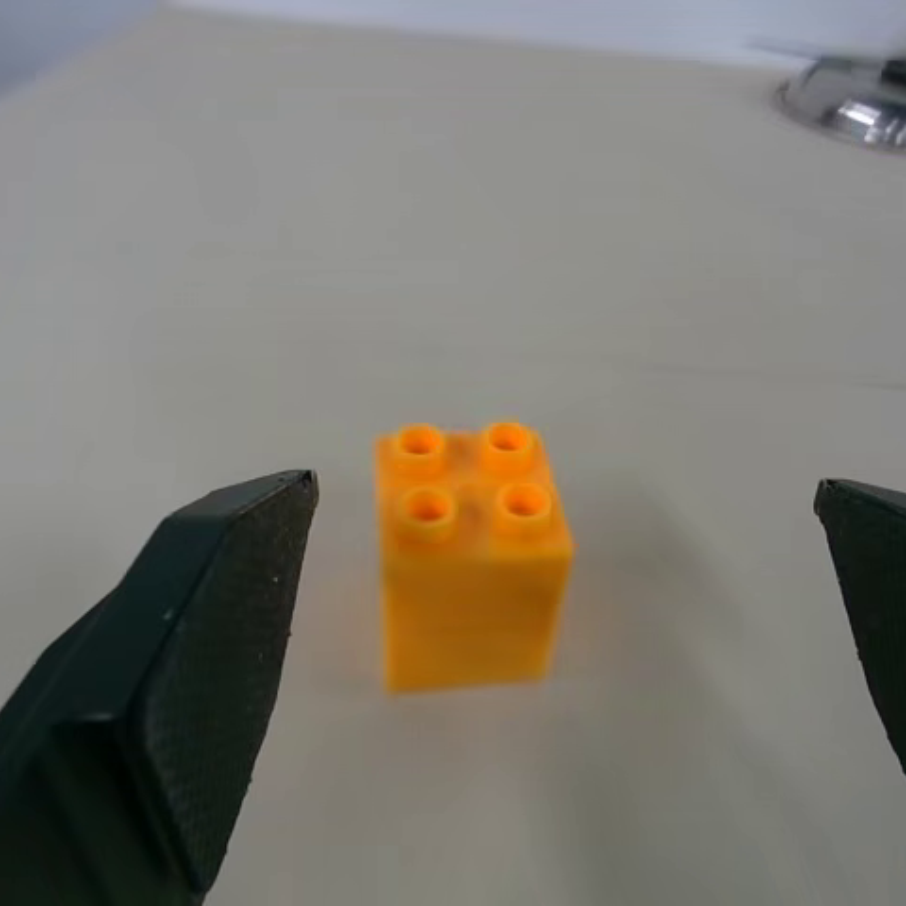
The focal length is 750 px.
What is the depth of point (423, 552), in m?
0.12
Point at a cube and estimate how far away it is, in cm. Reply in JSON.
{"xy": [470, 559], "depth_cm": 12.3}
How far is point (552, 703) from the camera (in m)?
0.14
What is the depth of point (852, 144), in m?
0.47
